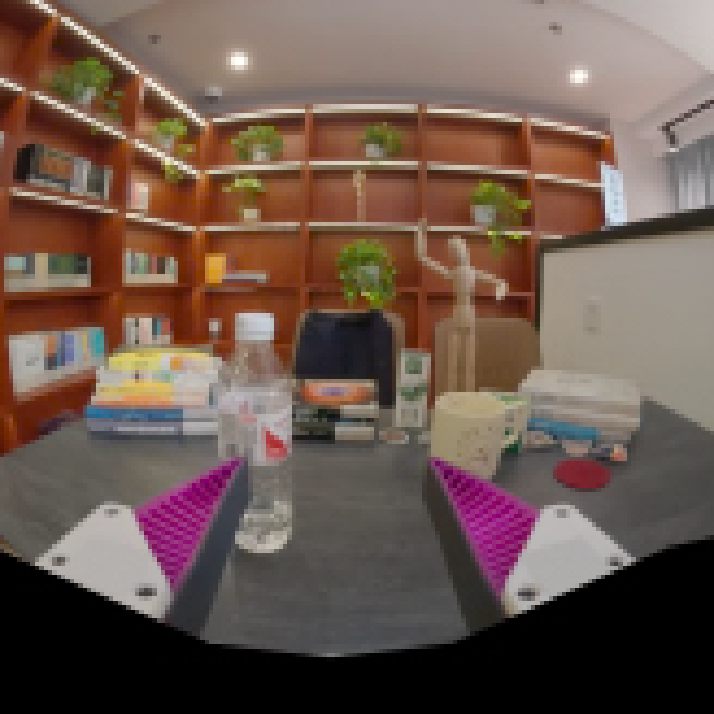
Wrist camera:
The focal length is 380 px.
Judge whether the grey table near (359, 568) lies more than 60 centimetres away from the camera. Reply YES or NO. NO.
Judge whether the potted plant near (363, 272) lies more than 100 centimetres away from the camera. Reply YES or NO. YES.
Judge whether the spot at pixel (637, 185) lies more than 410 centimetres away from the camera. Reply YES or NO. NO.
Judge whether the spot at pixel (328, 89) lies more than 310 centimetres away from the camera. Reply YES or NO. NO.
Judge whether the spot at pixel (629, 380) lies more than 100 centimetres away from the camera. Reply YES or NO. NO.
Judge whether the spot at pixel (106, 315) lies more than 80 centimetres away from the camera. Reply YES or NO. YES.
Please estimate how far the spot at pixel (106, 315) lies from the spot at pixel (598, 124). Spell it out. Three hundred seventy-nine centimetres.
